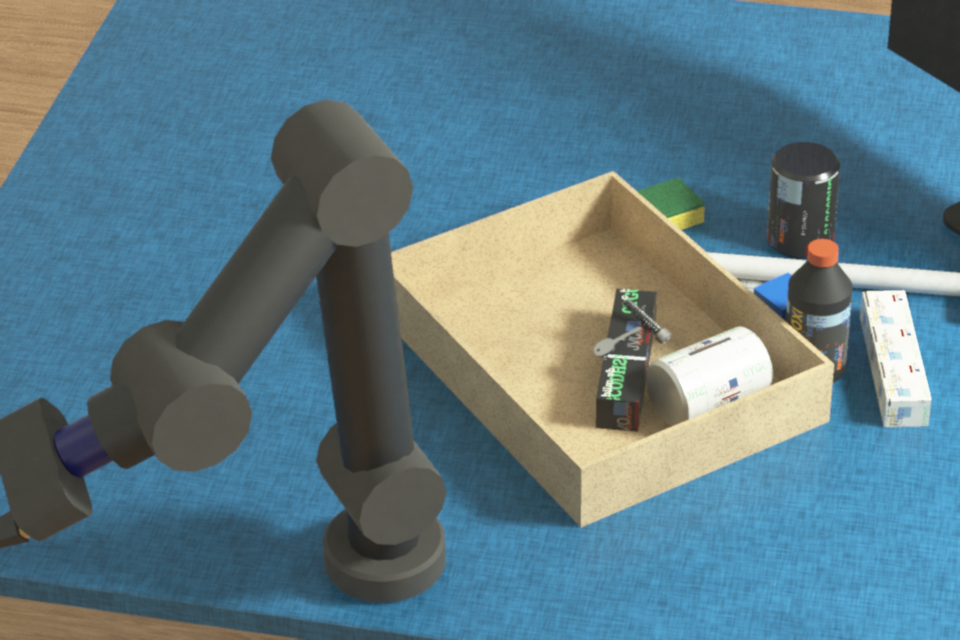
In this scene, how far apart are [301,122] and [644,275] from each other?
0.738 metres

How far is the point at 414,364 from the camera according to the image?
2795 millimetres

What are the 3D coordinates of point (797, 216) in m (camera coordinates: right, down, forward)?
(0.344, -0.112, 2.893)

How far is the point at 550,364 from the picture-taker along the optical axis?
9.143ft

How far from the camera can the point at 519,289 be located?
2.890 meters

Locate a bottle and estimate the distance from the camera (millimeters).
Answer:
[822,303], 2691 millimeters

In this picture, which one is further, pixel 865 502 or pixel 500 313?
pixel 500 313

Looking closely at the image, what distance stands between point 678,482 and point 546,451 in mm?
139

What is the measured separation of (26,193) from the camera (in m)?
3.052

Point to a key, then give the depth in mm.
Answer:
(611, 344), 2736 mm

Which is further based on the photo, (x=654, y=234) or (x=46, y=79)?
(x=46, y=79)

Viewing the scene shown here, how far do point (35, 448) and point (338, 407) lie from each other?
30.5 cm

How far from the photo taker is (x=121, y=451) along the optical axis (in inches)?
87.00

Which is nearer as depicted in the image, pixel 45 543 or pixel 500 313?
pixel 45 543

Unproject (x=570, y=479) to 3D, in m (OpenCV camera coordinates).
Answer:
(0.087, 0.154, 2.576)

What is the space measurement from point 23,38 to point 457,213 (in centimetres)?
215.7

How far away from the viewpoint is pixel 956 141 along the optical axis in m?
3.107

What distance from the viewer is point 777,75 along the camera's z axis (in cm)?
322.4

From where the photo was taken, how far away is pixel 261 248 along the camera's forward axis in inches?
87.39
